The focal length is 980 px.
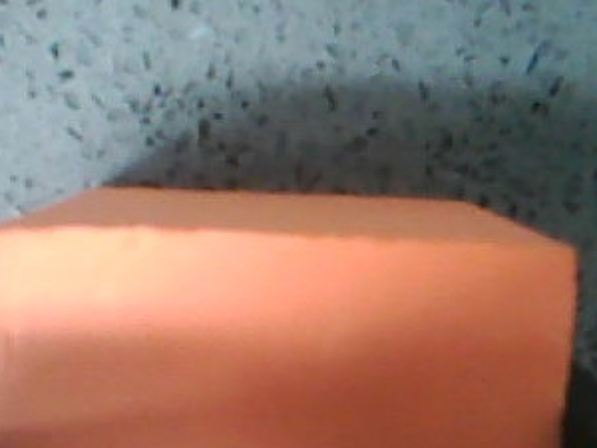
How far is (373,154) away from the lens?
15.7 cm

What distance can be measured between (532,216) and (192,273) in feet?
0.260

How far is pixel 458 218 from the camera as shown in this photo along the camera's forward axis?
5.02 inches

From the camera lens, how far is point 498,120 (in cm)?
15.8

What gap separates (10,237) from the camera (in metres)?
0.096

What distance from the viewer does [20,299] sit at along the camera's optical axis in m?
0.096

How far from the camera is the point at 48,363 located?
96mm

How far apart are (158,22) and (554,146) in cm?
6.7

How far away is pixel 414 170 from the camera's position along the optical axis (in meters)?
0.158

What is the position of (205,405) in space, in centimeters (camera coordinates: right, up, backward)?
(-0.9, -1.8, -9.7)

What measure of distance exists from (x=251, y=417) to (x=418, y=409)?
0.016m

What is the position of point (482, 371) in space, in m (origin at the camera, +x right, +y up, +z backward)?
(0.018, -0.014, -0.098)

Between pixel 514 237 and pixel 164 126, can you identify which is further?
pixel 164 126

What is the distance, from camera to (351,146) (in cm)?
15.7

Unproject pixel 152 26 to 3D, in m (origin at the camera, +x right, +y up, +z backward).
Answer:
(-0.023, 0.032, -0.155)

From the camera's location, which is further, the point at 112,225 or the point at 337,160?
the point at 337,160

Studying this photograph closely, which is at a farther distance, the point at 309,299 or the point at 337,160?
the point at 337,160

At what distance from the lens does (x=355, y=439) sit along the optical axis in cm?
9.8

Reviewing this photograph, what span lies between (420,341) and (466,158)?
0.066 metres
